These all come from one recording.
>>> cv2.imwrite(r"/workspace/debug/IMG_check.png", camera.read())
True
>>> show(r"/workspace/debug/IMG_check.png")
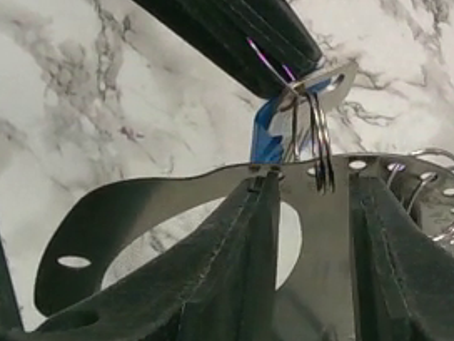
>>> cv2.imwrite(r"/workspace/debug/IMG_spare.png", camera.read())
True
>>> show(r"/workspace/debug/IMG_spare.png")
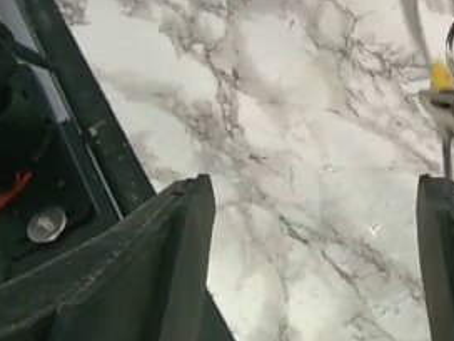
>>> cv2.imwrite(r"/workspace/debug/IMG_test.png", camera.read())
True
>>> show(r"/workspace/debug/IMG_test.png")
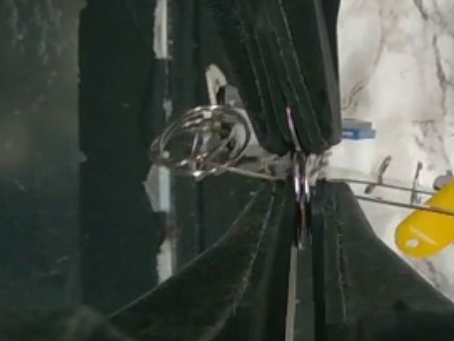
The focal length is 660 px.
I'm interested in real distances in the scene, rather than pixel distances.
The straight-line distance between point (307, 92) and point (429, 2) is 0.277 m.
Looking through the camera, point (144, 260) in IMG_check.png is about 0.334 m away.
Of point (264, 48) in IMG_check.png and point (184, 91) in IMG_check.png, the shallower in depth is point (264, 48) in IMG_check.png.
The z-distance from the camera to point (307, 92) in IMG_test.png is 0.128 m.
